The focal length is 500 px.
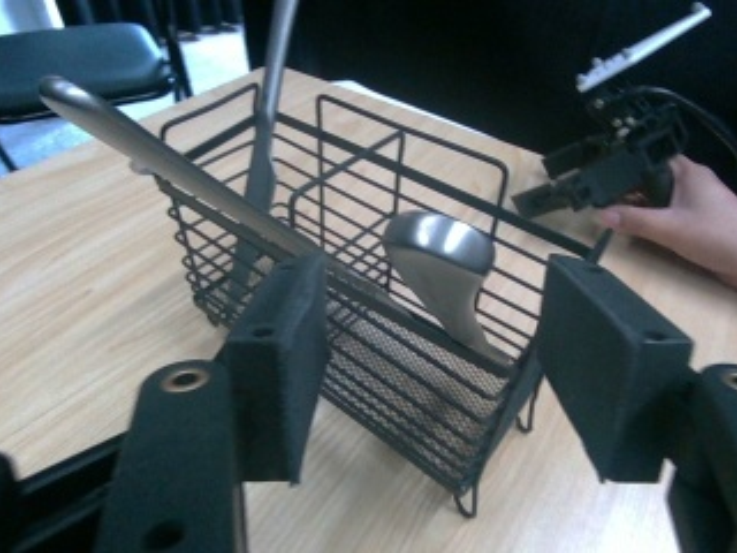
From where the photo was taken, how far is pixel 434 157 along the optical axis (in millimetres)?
512

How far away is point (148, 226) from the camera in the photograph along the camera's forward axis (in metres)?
0.41

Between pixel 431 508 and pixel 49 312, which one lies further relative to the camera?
pixel 49 312

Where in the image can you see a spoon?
[438,261]

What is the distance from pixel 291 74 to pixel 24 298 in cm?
41.9

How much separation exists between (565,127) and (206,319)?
1169 millimetres

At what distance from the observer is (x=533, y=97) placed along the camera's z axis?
4.146 ft

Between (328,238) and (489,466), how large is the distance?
0.22m

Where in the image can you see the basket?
(362, 208)

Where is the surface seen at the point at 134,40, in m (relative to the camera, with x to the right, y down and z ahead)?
(-0.529, -0.536, 1.151)

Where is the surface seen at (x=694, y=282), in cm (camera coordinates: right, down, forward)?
(25.8, 0.4, 38.3)

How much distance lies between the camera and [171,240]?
1.323 ft

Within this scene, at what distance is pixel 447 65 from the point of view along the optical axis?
137.3 centimetres

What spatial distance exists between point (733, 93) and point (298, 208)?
3.342 ft

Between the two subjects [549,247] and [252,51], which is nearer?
[549,247]

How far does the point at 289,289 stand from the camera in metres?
0.09

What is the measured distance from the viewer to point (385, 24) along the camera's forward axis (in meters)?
1.44

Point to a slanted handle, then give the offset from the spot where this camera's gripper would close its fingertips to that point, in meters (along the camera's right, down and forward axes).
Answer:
(148, 144), offset (-0.070, -0.041, 0.015)

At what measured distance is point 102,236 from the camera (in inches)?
15.97

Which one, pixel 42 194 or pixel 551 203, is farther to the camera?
pixel 42 194
